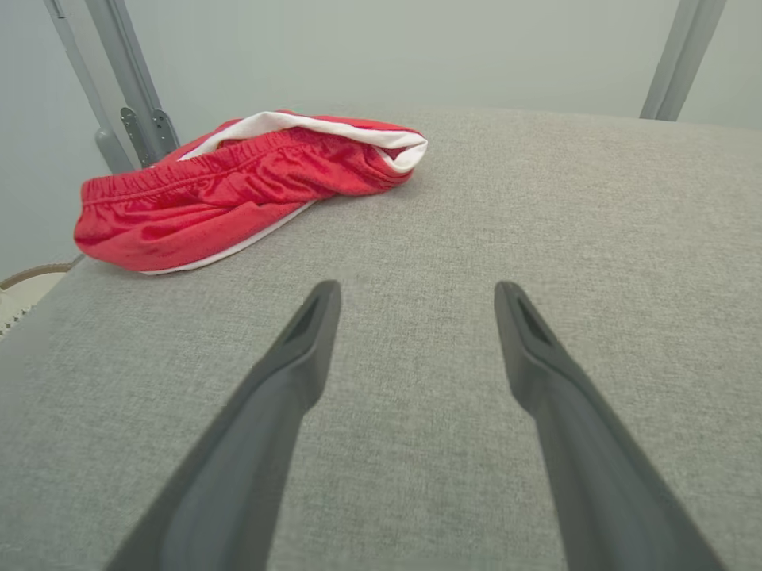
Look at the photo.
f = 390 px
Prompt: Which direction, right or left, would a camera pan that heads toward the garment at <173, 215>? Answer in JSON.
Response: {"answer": "left"}

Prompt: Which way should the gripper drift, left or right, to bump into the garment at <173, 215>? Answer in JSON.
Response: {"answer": "left"}

